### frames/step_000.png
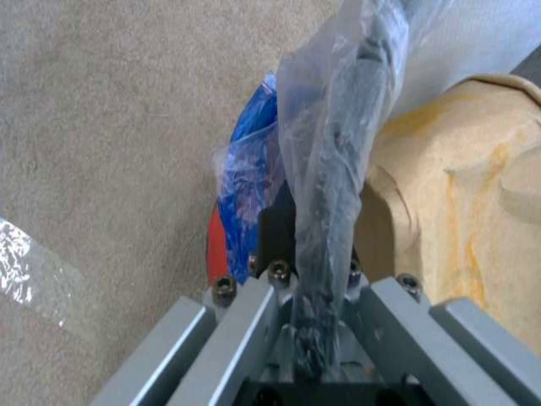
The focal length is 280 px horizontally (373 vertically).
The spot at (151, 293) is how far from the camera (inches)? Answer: Roughly 13.3 inches from the viewpoint.
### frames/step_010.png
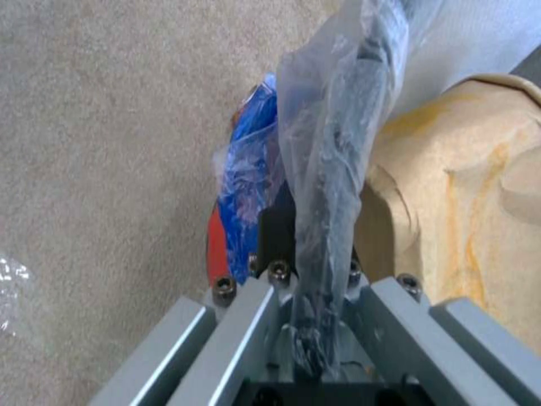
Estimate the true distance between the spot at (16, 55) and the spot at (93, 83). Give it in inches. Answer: That's roughly 2.6 inches.
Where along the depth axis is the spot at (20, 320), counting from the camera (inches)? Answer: 10.6 inches.
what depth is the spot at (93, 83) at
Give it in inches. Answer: Approximately 12.6 inches.
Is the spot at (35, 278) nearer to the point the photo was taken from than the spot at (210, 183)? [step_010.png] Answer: yes
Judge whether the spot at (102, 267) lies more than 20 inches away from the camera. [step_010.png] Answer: no
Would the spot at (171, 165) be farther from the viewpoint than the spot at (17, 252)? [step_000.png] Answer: yes
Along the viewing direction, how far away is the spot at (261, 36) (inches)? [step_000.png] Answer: Estimated at 18.3 inches.
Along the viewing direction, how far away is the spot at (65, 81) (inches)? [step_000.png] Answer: Its depth is about 11.9 inches.
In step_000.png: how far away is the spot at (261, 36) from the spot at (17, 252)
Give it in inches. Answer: They're about 15.6 inches apart.
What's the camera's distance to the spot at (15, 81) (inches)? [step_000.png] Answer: That's 11.1 inches.
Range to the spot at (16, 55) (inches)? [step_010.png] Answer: It's roughly 11.1 inches from the lens.
